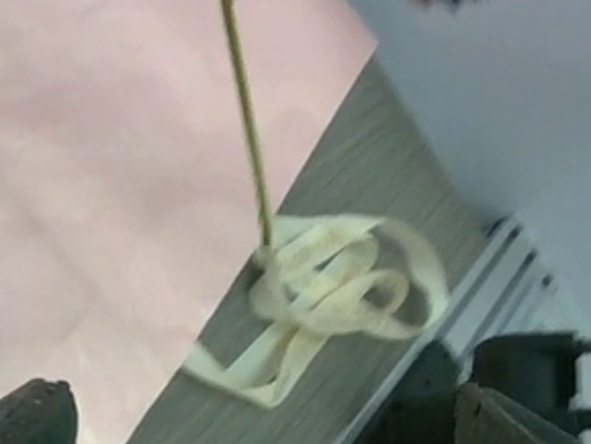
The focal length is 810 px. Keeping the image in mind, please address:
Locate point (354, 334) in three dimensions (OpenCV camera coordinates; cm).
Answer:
(4.3, 8.2, 57.8)

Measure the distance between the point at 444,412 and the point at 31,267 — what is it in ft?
0.907

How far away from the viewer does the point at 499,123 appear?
0.760 m

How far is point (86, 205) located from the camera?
1.508ft

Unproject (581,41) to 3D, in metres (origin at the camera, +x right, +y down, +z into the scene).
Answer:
(0.239, -0.149, 0.692)

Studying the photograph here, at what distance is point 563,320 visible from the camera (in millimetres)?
794

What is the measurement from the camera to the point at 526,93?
73.5 cm

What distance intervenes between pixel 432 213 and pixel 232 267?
0.837 ft

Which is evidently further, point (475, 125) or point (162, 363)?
point (475, 125)

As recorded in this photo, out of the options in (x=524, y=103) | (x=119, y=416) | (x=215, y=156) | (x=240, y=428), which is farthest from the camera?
(x=524, y=103)

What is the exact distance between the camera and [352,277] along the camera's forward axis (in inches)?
23.19

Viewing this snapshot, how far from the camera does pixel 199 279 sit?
1.609 feet

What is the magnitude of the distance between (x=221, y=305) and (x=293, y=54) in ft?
0.799

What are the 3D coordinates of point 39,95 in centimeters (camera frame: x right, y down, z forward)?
(-14.7, -7.2, 46.8)

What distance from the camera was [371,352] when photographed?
582 mm

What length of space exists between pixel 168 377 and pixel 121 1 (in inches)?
9.99

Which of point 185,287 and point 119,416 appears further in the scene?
point 185,287

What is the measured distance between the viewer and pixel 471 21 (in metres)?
0.730

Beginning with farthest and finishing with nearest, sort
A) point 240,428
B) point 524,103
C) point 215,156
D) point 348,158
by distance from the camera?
point 524,103
point 348,158
point 215,156
point 240,428

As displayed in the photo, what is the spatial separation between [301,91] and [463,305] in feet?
0.742

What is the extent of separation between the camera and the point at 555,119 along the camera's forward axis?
0.733 m

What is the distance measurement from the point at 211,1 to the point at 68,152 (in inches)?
7.84

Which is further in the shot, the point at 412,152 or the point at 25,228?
the point at 412,152
